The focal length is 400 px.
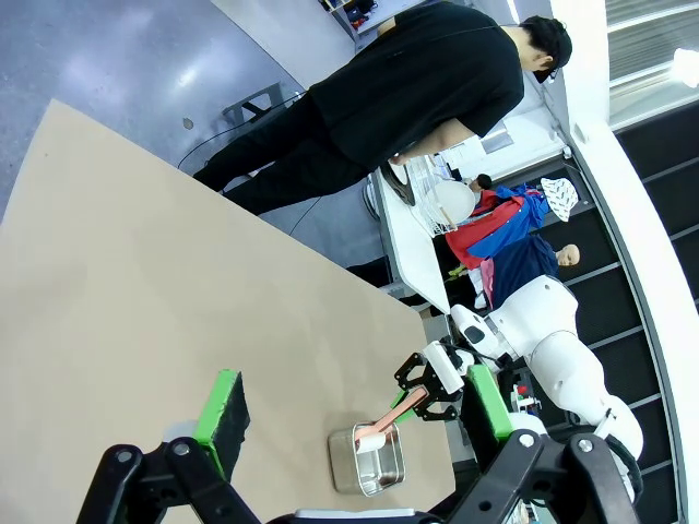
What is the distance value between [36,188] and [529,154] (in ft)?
15.114

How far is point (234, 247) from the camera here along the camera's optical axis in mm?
582

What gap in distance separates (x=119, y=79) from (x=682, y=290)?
195.33 inches

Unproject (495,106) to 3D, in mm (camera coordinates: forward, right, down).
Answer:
(1012, 418, -461)

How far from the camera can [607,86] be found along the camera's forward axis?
3.211 meters

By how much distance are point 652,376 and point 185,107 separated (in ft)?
15.517

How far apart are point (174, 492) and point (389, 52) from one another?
1156 mm

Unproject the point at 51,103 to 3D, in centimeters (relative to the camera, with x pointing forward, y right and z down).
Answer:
(34.5, -35.0, -19.5)

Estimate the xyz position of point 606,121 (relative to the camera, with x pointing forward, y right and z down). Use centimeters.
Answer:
(362.4, 294.0, -167.1)

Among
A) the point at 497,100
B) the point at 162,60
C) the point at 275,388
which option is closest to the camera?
the point at 275,388

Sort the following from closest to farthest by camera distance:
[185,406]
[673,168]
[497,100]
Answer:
[185,406]
[497,100]
[673,168]

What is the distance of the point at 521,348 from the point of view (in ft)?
1.834

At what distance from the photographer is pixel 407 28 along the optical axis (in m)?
1.002

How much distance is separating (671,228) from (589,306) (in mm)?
1300

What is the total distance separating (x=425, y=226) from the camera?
6.058 ft

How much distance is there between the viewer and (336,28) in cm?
363.6

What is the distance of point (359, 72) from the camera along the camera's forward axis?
3.477 ft

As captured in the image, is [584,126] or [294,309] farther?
[584,126]

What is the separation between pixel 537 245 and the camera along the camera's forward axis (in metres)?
2.826

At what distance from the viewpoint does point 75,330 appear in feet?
1.044

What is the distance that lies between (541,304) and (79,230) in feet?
2.028

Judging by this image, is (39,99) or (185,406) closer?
(185,406)

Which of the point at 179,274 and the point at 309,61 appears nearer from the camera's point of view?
the point at 179,274
